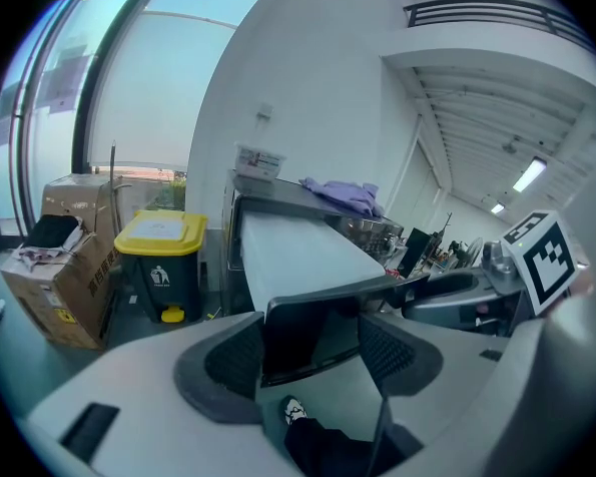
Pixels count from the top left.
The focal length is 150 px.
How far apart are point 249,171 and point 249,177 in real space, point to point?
0.018 m

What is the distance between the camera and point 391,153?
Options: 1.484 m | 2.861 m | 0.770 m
1.484 m

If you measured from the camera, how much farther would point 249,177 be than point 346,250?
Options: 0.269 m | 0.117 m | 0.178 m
0.269 m

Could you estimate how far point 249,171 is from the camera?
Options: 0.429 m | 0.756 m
0.429 m

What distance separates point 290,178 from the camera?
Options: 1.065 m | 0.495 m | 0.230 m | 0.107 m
1.065 m

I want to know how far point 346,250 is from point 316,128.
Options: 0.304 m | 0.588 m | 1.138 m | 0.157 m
1.138 m

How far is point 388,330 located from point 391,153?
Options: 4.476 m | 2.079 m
2.079 m

